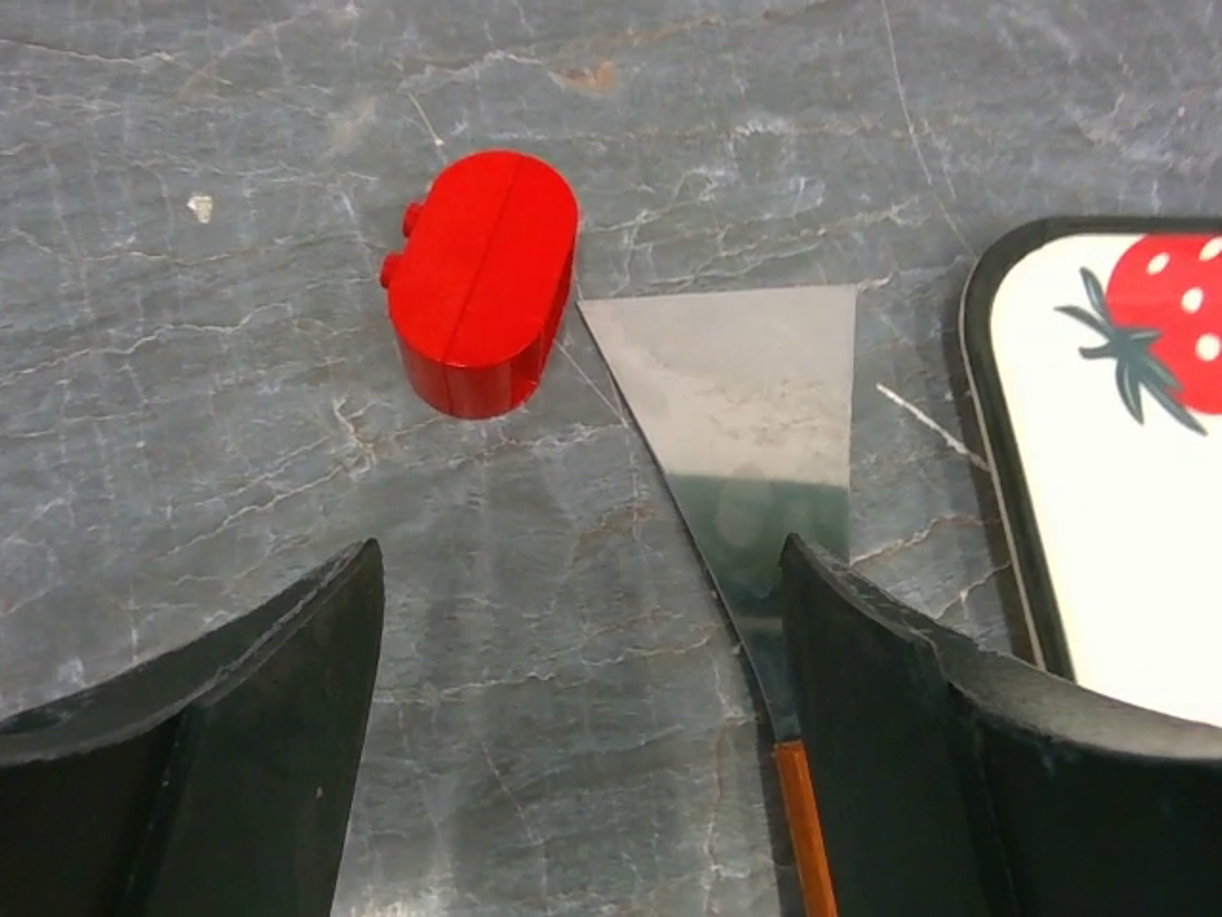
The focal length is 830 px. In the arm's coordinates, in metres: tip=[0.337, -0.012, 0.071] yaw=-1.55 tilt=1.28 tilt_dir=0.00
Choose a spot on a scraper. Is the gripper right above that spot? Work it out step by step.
Scraper: at (728, 362)
Where the gripper would land: (572, 630)
Offset right in the picture ≈ 0.043 m
Offset up in the picture ≈ 0.076 m
Picture right, in the arm's axes = (cos(yaw), sin(yaw)) = (cos(-1.55), sin(-1.55)) = (0.021, -1.000)
Picture up, in the arm's axes = (-sin(yaw), cos(yaw)) = (1.000, 0.021)
Move = offset right × picture right + offset up × picture up = 0.043 × (0.021, -1.000) + 0.076 × (1.000, 0.021) = (0.077, -0.041) m
Goal = tip + move = (0.337, -0.012) + (0.077, -0.041) = (0.414, -0.053) m
Length of the move = √(0.077² + (-0.041)²) = 0.087 m
Lined up (within 0.02 m)? 0.087 ≥ 0.02, so no
